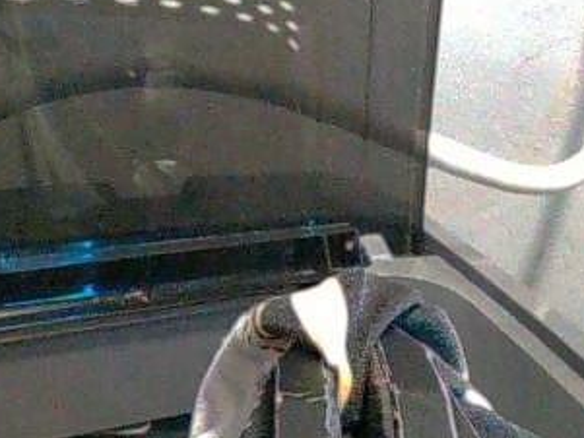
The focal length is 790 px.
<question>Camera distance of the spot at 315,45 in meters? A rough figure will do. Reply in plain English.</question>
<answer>The depth is 0.38 meters.</answer>
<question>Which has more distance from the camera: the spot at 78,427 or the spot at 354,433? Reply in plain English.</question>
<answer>Probably the spot at 78,427.</answer>
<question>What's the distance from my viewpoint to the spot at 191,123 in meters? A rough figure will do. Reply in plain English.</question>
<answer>Maybe 0.37 meters.</answer>
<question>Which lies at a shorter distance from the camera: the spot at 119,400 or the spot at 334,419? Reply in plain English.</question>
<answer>The spot at 334,419 is the nearer one.</answer>
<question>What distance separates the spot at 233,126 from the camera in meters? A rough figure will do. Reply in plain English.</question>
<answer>Roughly 0.38 meters.</answer>
